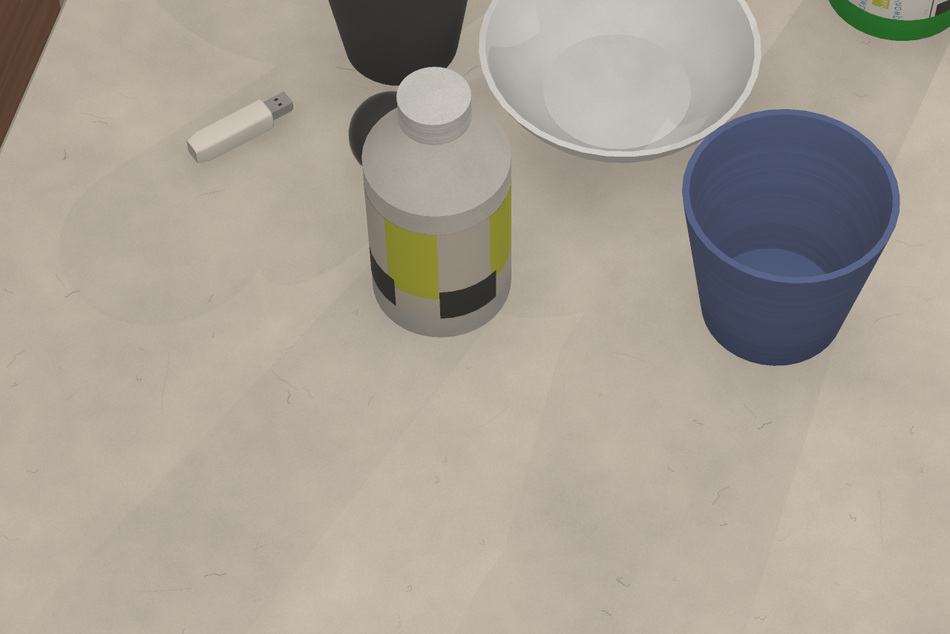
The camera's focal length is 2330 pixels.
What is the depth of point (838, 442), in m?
0.991
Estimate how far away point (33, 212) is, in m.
1.064
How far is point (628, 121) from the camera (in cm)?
108.4
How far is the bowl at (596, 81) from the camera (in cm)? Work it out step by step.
Real size ≈ 12.1 cm
Edge pixels: (487, 81), (755, 81)
Size in pixels = 755 - 487 = 268 px
Depth = focal length * real size / size in pixels = 2330 * 12.1 / 268 = 105.2 cm
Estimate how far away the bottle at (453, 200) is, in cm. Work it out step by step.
Real size ≈ 6.1 cm
Edge pixels: (366, 207), (511, 196)
Size in pixels = sqrt((511 - 366)^2 + (207 - 196)^2) = 145 px
Depth = focal length * real size / size in pixels = 2330 * 6.1 / 145 = 98.0 cm
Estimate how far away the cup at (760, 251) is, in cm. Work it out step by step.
Real size ≈ 10.7 cm
Edge pixels: (714, 336), (833, 119)
Size in pixels = sqrt((833 - 714)^2 + (336 - 119)^2) = 247 px
Depth = focal length * real size / size in pixels = 2330 * 10.7 / 247 = 100.9 cm
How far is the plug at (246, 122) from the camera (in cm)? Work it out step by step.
Real size ≈ 5.4 cm
Edge pixels: (190, 152), (291, 100)
Size in pixels = sqrt((291 - 190)^2 + (152 - 100)^2) = 114 px
Depth = focal length * real size / size in pixels = 2330 * 5.4 / 114 = 110.4 cm
